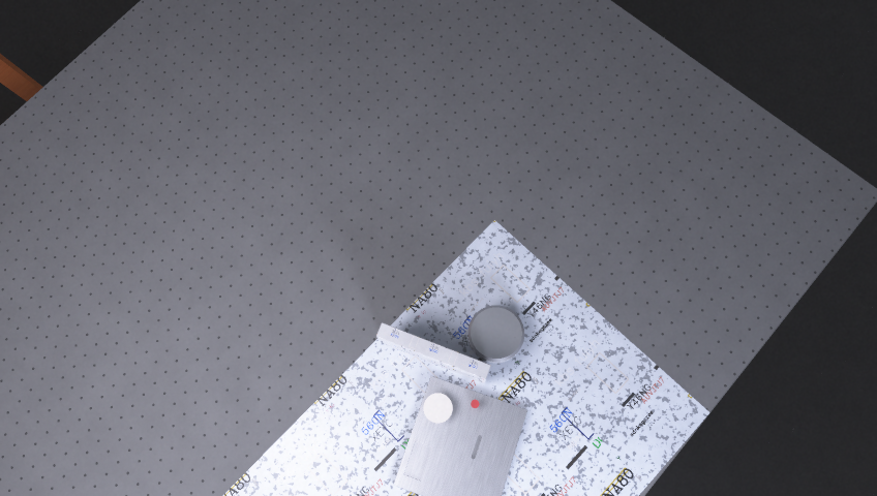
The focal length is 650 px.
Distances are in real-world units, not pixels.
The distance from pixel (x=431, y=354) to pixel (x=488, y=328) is 11.8 cm.
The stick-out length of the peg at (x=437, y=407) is 1.5 cm.
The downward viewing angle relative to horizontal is 75°.
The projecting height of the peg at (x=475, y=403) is 1.6 cm.
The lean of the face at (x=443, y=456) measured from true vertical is 90°.
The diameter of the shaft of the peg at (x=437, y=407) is 4.3 cm.
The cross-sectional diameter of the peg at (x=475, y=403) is 1.2 cm.
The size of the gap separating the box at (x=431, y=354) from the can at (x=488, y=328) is 1.1 cm.
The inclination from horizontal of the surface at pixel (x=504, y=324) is 0°.
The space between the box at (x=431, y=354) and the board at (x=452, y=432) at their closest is 1.5 cm.
